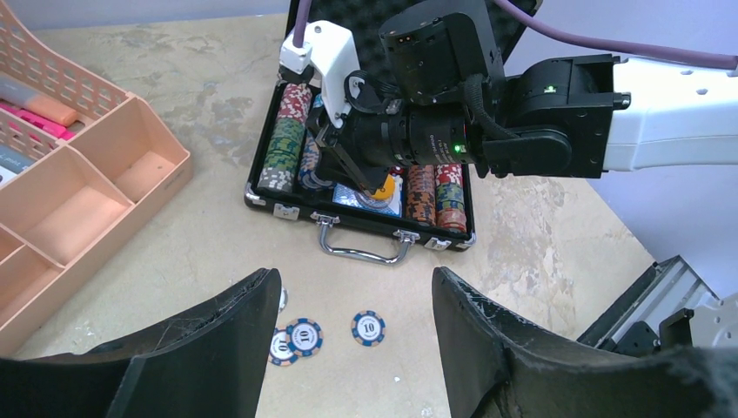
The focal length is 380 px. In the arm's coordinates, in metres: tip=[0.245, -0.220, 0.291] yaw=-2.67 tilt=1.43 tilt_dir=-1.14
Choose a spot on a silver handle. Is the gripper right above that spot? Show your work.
Silver handle: at (405, 237)
Where the gripper would land: (281, 388)
Gap right in the image: about 0.124 m
Gap up in the image: about 0.173 m
Image right, in the arm's axes = (cos(yaw), sin(yaw)) = (cos(-2.67), sin(-2.67)) = (-0.891, -0.454)
Image up, in the arm's axes = (-sin(yaw), cos(yaw)) = (0.454, -0.891)
Move = gap right * image right + gap up * image up = 0.124 * (-0.891, -0.454) + 0.173 * (0.454, -0.891) = (-0.032, -0.210) m
New position = tip + move = (0.245, -0.220) + (-0.032, -0.210) = (0.213, -0.430) m
Length of the move = sqrt((-0.032)^2 + (-0.210)^2) = 0.212 m
Lined up (within 0.02 m)? 0.212 >= 0.02, so no
